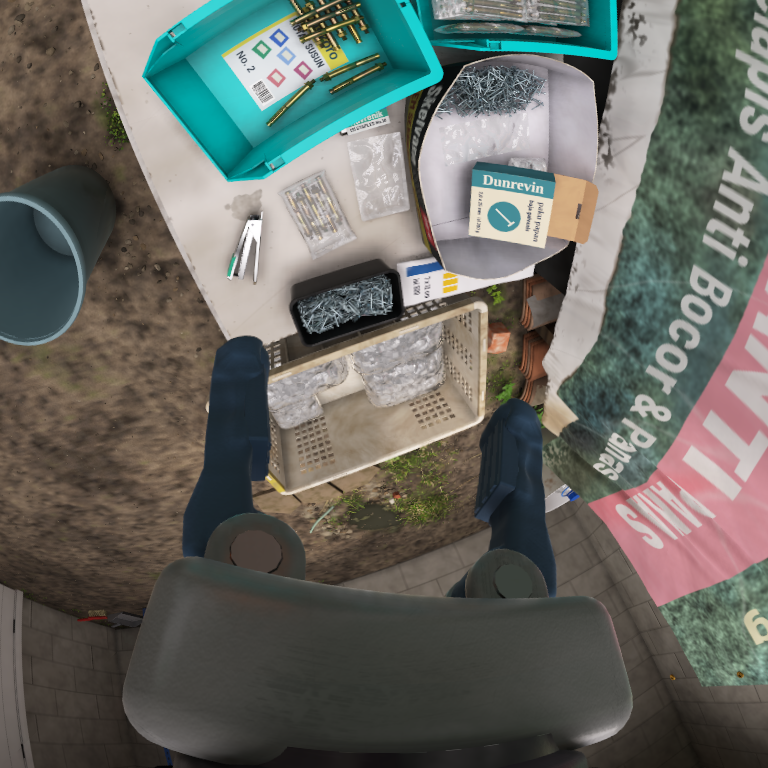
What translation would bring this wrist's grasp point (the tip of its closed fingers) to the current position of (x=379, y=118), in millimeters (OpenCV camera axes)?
(-5, -333, 273)

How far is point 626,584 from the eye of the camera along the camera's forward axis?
72.44 inches

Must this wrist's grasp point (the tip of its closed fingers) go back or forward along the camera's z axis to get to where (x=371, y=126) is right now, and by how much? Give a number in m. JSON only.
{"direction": "forward", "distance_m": 0.278}

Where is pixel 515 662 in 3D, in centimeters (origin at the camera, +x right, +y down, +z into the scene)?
(1.8, 3.7, 4.0)

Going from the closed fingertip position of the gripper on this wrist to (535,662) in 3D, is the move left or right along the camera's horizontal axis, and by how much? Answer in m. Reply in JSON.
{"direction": "right", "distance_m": 0.021}

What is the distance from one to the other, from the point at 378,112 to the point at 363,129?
0.03m

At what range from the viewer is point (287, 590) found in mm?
42

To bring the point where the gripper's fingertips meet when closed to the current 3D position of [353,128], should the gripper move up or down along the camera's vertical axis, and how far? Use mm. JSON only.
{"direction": "up", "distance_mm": 317}

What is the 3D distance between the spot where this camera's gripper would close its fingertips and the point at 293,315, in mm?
425

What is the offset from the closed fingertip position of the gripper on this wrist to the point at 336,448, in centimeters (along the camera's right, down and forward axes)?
(-12.1, 16.1, 83.7)

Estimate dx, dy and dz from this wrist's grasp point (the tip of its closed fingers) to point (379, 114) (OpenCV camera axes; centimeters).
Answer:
(-0.5, -33.7, 26.9)

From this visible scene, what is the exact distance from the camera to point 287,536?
0.06 m

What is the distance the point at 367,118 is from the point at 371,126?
12 mm

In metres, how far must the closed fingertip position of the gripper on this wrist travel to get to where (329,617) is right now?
0.09

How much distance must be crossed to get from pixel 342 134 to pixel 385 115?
0.194 feet

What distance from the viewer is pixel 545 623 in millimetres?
46

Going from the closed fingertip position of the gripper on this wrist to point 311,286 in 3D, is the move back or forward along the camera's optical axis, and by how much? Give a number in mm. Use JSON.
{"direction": "forward", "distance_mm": 401}

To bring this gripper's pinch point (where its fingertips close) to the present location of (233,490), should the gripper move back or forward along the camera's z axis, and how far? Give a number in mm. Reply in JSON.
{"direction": "back", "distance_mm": 53}

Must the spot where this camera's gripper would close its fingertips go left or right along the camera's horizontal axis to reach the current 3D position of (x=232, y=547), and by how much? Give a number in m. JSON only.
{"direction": "left", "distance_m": 0.026}

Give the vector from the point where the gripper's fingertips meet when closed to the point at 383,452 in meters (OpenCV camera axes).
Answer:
(-0.001, 0.166, 0.812)
